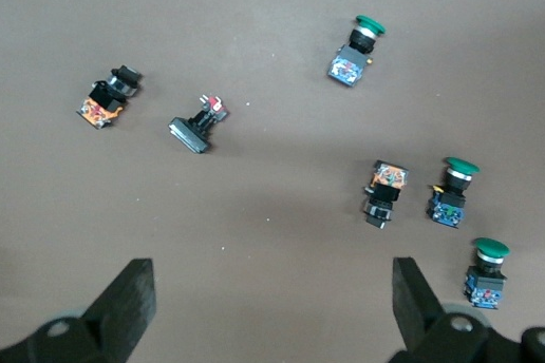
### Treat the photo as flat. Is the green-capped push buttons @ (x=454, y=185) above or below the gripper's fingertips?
above

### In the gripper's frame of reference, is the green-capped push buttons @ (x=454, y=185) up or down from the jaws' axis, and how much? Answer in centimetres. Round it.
5 cm down

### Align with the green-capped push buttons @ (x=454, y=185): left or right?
right

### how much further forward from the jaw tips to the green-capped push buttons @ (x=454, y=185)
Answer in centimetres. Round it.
~32 cm

